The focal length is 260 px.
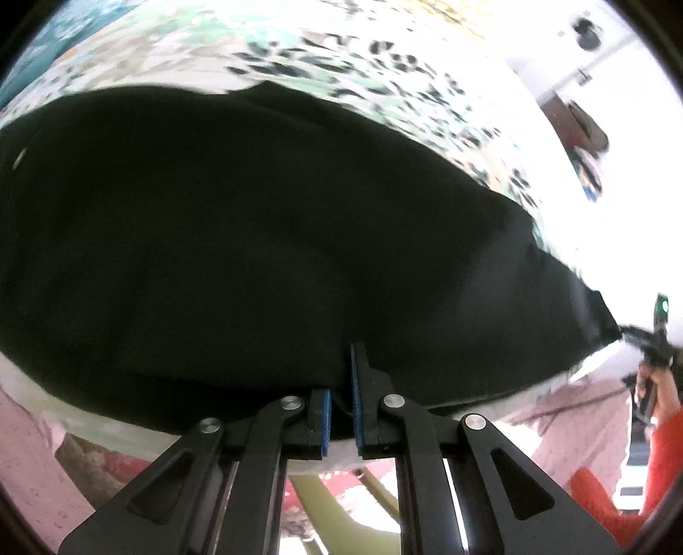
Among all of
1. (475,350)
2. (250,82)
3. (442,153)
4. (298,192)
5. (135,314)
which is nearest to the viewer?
(135,314)

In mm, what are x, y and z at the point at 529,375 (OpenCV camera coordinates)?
(195, 94, 205)

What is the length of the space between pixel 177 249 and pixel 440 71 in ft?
1.831

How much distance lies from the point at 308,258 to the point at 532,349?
0.800ft

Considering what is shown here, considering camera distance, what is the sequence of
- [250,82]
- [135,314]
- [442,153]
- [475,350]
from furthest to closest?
[442,153] > [250,82] > [475,350] > [135,314]

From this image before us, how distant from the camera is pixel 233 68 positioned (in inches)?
8.20

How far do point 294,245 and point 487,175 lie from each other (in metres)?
0.306

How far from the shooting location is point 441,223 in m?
0.187

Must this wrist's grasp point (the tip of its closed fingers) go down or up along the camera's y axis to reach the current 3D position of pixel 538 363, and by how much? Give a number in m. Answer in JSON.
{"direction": "down", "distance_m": 0.052}

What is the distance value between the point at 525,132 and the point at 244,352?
74.5cm

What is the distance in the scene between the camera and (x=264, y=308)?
12.4cm

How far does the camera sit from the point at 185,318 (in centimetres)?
11.2

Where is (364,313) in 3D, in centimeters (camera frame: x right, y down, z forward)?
(1.5, 1.7, 14.8)

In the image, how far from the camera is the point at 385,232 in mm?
167

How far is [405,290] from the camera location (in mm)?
161

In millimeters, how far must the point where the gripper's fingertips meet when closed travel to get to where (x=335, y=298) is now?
29

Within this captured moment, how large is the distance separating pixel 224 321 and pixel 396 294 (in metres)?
0.100

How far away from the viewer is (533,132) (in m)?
0.492

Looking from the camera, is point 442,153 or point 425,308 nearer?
point 425,308

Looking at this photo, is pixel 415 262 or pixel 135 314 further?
pixel 415 262

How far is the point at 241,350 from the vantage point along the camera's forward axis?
0.113m

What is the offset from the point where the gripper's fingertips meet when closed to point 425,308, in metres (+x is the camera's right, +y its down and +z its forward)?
(0.057, -0.019, 0.033)

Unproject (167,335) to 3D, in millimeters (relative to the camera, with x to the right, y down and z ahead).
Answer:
(-82, 25, 106)

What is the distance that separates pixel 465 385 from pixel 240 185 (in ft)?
0.662

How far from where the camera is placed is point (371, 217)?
166 mm

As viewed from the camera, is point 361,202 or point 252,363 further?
point 361,202

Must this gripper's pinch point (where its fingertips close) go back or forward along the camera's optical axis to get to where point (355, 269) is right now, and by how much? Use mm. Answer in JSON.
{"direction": "forward", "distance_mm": 22}
